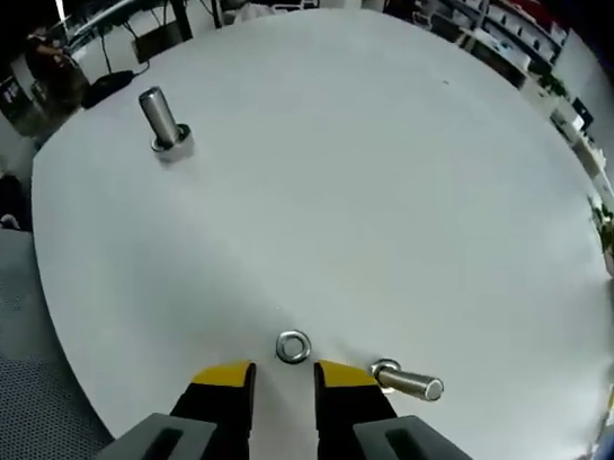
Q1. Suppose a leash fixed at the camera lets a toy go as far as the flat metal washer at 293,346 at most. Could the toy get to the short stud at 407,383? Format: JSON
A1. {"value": "yes"}

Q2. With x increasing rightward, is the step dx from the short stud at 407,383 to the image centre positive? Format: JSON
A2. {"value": "no"}

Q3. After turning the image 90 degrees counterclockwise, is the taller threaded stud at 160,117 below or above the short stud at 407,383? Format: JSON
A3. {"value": "below"}

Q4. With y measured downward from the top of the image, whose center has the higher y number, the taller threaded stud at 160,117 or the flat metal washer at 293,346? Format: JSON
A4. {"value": "the flat metal washer"}

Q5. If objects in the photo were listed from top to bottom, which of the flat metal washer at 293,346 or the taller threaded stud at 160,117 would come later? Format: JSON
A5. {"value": "the flat metal washer"}

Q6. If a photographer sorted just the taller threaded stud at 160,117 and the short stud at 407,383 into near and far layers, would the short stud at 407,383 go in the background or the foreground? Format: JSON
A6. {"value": "the foreground"}

